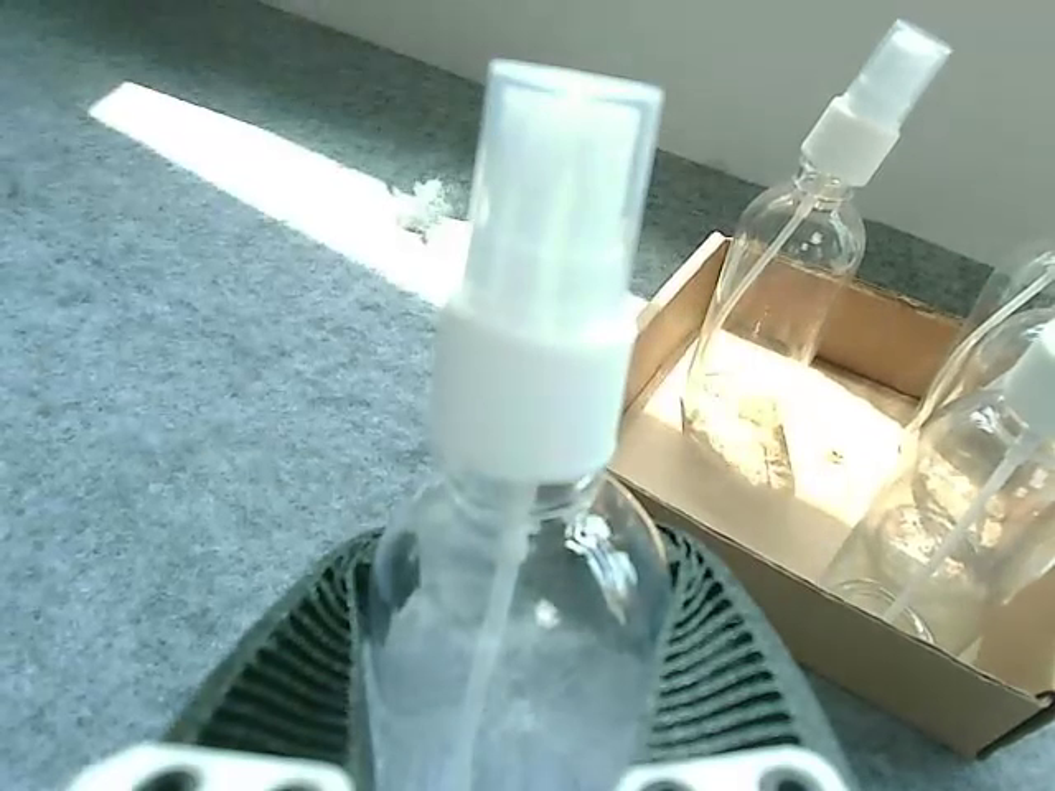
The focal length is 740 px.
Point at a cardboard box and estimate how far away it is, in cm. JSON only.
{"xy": [884, 345], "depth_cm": 31.2}
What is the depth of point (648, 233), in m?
0.396
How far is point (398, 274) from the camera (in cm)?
34.5
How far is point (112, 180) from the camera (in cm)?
37.9
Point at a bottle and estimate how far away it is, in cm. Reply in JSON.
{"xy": [797, 248], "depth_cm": 23.8}
